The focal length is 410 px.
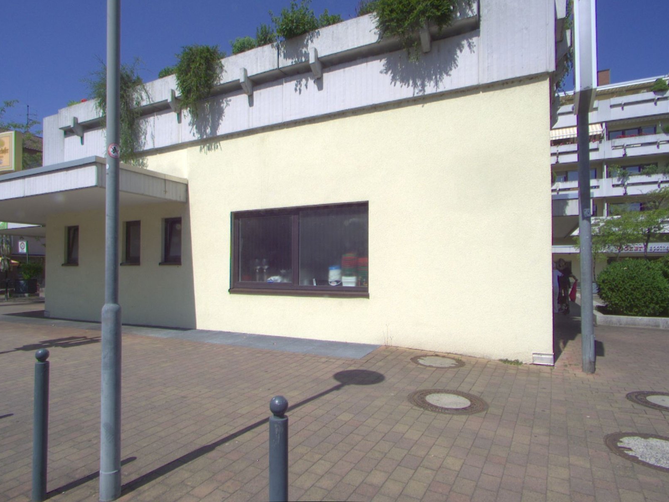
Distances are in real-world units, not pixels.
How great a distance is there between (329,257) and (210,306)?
112 inches

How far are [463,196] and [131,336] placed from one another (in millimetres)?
6385

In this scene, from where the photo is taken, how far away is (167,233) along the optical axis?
29.6ft

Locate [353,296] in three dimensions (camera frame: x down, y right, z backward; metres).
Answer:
(0.73, 0.32, -6.91)

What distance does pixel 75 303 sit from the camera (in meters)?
10.2

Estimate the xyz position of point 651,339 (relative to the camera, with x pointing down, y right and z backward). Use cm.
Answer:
(170, 634, -856)

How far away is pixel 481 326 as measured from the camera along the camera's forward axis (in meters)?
6.12

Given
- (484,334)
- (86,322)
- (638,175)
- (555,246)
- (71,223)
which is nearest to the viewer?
(555,246)

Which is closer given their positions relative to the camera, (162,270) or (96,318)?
(162,270)

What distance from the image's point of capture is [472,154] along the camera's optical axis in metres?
6.29

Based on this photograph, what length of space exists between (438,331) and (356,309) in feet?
4.51

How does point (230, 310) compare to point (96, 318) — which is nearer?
point (230, 310)

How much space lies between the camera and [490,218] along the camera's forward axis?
243 inches

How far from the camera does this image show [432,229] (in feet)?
21.3

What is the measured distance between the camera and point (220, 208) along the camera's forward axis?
328 inches

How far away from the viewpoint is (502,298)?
19.8ft

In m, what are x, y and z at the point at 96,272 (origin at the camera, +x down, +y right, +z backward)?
(0.53, -5.92, -9.91)

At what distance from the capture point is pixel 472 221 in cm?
628

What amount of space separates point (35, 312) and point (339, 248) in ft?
32.8

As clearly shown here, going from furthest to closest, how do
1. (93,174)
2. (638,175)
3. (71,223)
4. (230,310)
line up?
(638,175) > (71,223) > (230,310) > (93,174)

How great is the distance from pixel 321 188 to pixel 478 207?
8.63 feet

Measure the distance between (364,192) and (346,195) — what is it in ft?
1.13

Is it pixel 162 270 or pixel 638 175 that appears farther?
pixel 638 175
